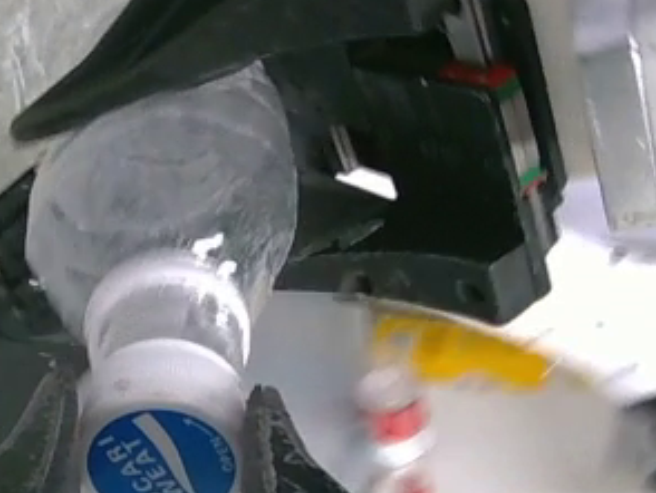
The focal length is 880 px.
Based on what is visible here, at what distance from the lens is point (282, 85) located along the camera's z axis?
0.873 ft

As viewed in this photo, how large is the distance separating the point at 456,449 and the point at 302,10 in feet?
2.915

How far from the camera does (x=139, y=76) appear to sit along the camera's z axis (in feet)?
0.694

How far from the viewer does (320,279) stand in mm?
241

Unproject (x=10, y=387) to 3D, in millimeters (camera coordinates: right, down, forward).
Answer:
(-172, 76, 453)

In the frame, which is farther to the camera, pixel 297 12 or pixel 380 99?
pixel 380 99

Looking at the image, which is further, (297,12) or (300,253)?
(300,253)

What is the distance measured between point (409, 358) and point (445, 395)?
0.268 ft

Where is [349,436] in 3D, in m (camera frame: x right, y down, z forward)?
(0.021, 0.195, 0.898)

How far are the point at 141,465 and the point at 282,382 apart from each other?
622 mm

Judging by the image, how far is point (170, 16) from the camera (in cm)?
22.6

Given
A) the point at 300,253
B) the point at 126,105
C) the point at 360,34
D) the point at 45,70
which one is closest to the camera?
the point at 360,34

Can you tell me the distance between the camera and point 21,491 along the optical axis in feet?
0.328

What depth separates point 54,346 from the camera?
1.594 ft

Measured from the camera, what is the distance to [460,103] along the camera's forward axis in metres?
0.205

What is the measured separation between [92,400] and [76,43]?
0.396m

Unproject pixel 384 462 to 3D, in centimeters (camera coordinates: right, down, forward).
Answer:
(5.9, 22.9, 92.9)

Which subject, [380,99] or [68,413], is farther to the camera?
[380,99]

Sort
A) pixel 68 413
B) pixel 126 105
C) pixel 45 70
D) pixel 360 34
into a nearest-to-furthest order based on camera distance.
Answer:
pixel 68 413, pixel 360 34, pixel 126 105, pixel 45 70

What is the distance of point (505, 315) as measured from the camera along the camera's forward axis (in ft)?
0.722

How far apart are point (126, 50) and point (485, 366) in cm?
72.2

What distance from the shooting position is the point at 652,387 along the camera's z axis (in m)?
0.448

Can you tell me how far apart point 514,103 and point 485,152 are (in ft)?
0.044
